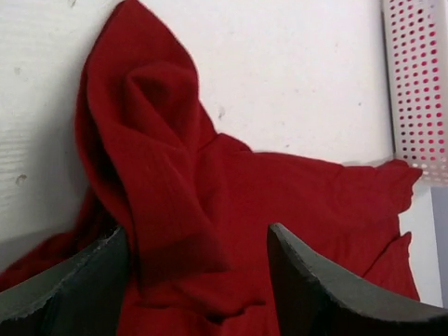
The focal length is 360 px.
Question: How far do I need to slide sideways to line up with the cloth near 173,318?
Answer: left: 0.019 meters

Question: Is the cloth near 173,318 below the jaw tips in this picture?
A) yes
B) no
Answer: A) yes

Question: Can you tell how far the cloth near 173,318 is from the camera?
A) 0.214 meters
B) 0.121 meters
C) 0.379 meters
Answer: A) 0.214 meters

